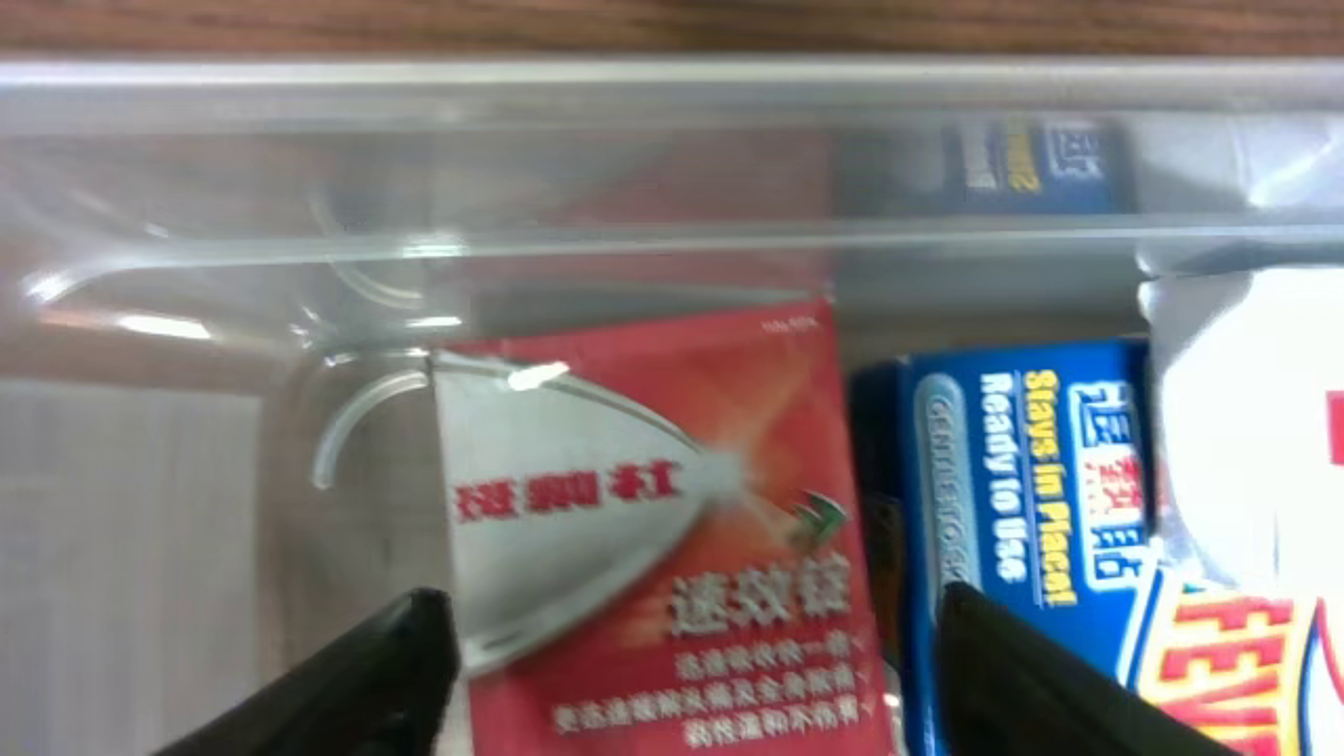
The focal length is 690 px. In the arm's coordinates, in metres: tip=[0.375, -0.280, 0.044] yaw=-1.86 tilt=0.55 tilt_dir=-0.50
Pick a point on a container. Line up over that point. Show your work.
Container: at (190, 471)
Spot straight below the gripper: (664, 603)
Error right in the picture ≈ -0.093 m
Error up in the picture ≈ 0.018 m
Picture right, in the arm's axes = (cos(yaw), sin(yaw)) = (cos(-1.86), sin(-1.86)) = (-0.285, -0.958)
Picture up, in the arm's axes = (-sin(yaw), cos(yaw)) = (0.958, -0.285)
Move = error right × picture right + error up × picture up = -0.093 × (-0.285, -0.958) + 0.018 × (0.958, -0.285) = (0.044, 0.084) m
Goal = tip + move = (0.375, -0.280) + (0.044, 0.084) = (0.419, -0.196) m
Length of the move = √(0.044² + 0.084²) = 0.095 m
Lined up already (within 0.02 m)? 0.095 ≥ 0.02, so no
